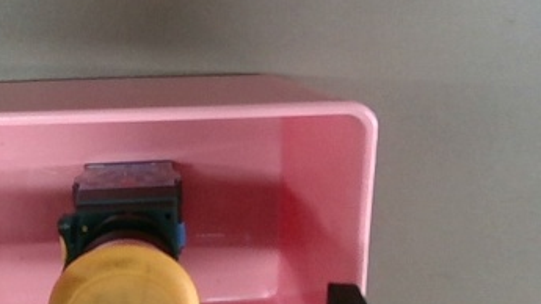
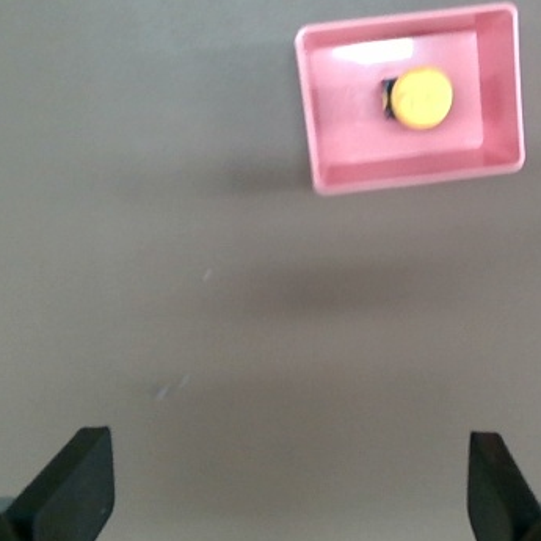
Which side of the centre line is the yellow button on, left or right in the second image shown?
right
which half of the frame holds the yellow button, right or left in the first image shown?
left
